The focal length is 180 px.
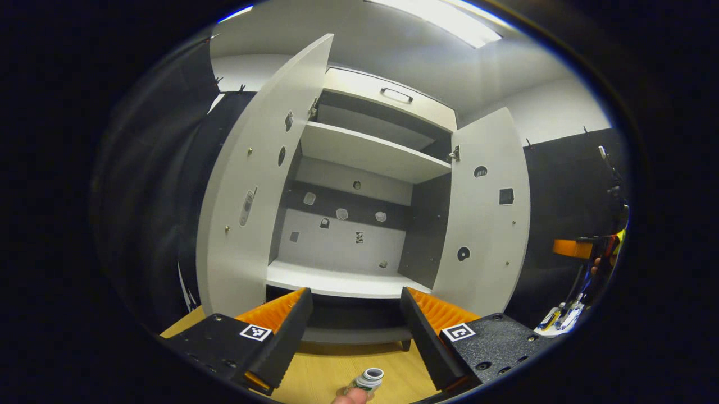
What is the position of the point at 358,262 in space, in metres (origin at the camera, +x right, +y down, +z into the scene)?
(-0.001, 0.269, 0.699)

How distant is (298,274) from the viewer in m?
0.47

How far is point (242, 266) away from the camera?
0.20 meters

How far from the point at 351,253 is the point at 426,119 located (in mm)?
652

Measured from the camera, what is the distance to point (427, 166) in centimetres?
57.7

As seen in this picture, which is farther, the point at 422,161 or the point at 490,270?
the point at 422,161

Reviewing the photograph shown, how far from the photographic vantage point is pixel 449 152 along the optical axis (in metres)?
0.56

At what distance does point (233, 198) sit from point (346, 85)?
0.57 metres

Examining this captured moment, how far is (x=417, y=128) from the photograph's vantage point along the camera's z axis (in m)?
0.61

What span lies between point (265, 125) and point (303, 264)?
1.872ft

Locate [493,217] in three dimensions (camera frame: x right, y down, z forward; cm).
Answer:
(32.2, 3.4, 34.0)

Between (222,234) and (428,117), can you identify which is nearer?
(222,234)

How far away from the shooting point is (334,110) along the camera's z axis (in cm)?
59.1

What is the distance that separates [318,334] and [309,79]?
72.6 centimetres

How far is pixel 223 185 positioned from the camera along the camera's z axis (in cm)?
13.1

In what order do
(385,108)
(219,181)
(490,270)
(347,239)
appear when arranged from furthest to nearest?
1. (347,239)
2. (385,108)
3. (490,270)
4. (219,181)

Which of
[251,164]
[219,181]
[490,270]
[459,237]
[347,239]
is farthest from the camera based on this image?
[347,239]

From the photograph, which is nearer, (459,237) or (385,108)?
(459,237)

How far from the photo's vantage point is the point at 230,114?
2.403 feet

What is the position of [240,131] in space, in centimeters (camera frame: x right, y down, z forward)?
(-11.5, -8.2, 13.4)

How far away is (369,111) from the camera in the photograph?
0.57 meters

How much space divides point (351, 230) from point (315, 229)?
0.476 feet

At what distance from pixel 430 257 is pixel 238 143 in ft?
1.98
